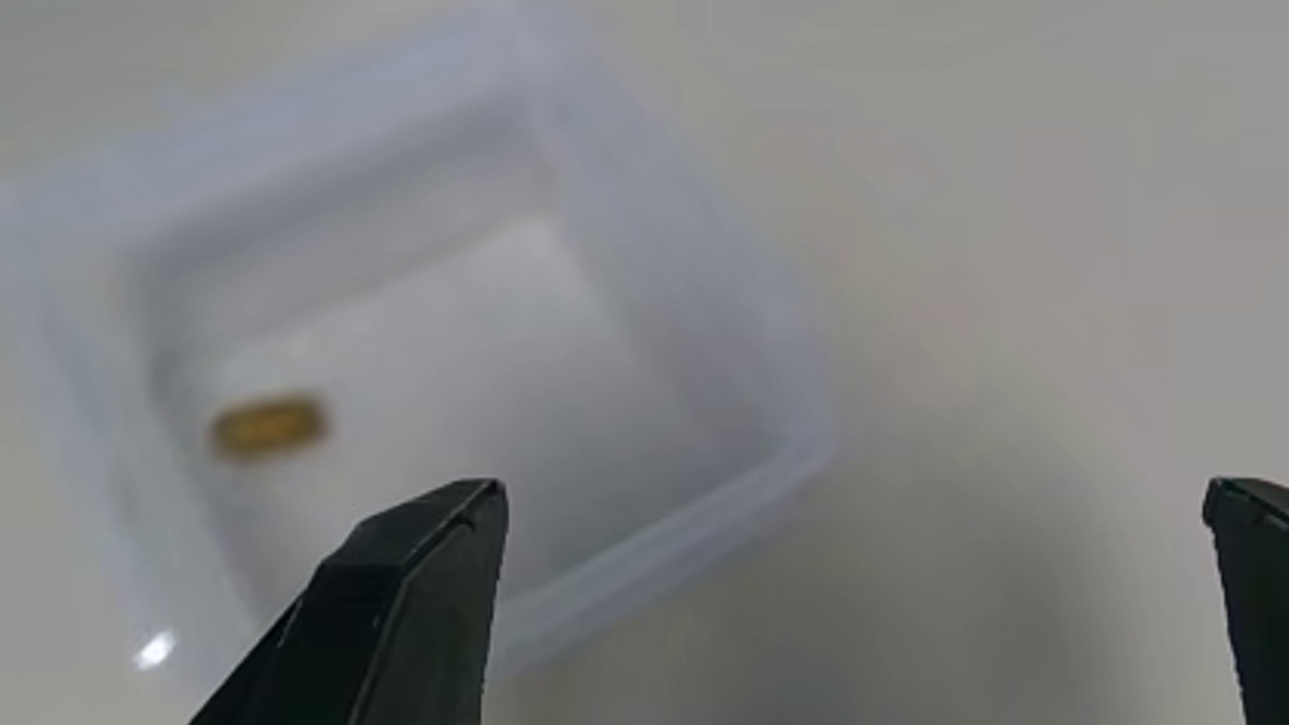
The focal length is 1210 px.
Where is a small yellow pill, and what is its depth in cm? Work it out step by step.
Position in the image: (269, 424)
Opposite edges: (212, 440), (326, 414)
Apparent span = √((326 − 212)² + (440 − 414)²) = 117 px
True span ≈ 2.2 cm
Distance from the camera = focal length × true span / apparent span = 1210 × 2.2 / 117 = 22.8 cm
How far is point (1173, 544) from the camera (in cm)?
21.0
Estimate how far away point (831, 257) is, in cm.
24.8
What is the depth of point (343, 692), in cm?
8.8
